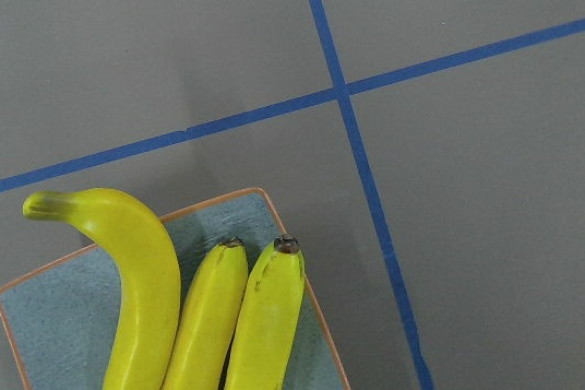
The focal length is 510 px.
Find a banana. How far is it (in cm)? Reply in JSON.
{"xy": [214, 299], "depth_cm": 34.4}
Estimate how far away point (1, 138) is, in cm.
43.2
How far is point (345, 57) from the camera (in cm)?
42.3
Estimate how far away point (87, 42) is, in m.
0.434
